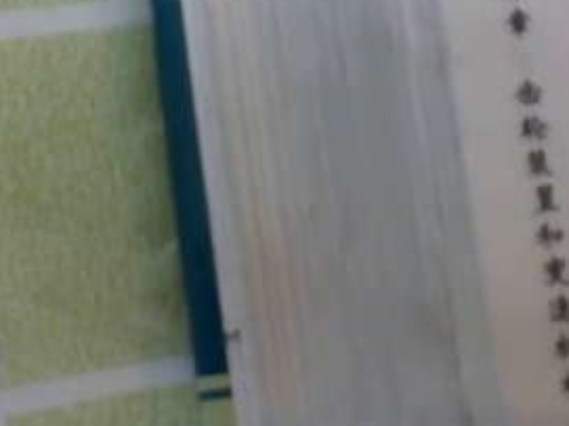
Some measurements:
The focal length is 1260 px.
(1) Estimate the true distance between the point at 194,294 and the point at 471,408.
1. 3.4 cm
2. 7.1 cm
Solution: 1
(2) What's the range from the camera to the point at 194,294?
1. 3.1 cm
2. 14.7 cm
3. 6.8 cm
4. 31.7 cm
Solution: 2
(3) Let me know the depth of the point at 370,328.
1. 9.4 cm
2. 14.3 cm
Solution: 2
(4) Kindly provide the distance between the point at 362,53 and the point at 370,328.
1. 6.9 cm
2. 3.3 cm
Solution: 2
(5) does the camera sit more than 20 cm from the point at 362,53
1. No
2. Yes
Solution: 1
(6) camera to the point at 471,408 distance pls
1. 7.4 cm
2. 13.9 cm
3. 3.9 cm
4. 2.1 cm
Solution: 2
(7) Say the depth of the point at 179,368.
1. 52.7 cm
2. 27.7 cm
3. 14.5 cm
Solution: 3
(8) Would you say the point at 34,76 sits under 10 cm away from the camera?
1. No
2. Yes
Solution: 1
